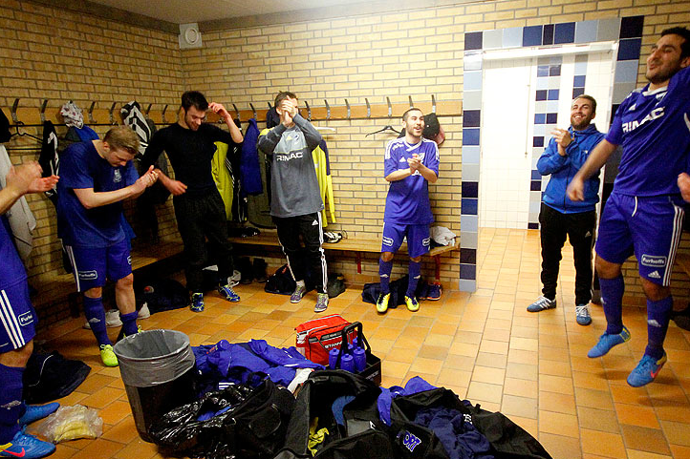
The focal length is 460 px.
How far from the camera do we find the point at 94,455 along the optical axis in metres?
2.48

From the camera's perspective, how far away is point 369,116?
15.4ft

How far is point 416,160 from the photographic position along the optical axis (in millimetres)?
3802

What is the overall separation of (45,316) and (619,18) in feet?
17.8

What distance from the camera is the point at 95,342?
12.7 feet

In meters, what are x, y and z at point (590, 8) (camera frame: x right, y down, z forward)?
(2.04, -1.83, 3.80)

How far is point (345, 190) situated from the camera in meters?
4.97

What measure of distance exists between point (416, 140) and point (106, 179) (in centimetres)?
246

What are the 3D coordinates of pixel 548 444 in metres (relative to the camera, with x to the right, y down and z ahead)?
(1.07, 1.13, 2.31)

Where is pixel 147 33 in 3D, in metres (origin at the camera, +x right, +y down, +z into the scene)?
(-2.08, -2.07, 5.11)

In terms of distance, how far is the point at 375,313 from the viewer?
419cm

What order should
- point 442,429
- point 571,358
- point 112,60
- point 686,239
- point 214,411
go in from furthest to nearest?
1. point 112,60
2. point 686,239
3. point 571,358
4. point 214,411
5. point 442,429

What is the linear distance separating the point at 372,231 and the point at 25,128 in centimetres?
319

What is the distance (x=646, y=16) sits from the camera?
3653 mm

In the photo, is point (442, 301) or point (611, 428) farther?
point (442, 301)

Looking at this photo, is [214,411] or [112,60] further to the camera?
[112,60]

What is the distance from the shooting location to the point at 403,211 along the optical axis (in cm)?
408

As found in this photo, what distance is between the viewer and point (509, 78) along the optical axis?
6672mm

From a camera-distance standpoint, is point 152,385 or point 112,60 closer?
point 152,385

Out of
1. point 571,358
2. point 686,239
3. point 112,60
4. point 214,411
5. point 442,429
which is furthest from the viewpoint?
point 112,60

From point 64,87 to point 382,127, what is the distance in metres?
2.89

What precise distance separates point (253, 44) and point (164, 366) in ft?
12.4

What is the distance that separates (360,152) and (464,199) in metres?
1.19
